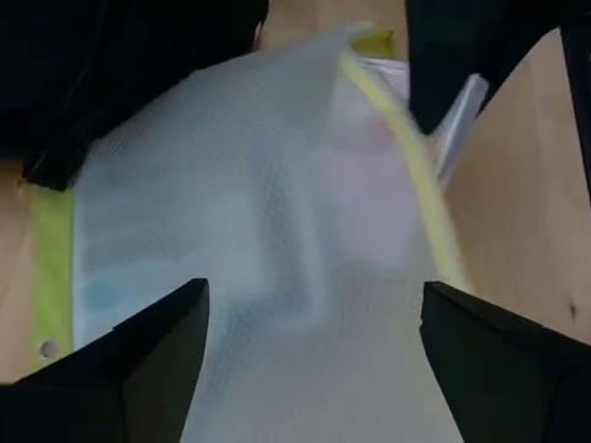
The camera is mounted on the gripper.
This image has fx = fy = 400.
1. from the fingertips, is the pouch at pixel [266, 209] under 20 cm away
yes
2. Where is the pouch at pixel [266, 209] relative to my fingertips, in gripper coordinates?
left: 1.2 cm; down: 2.0 cm; forward: 14.0 cm
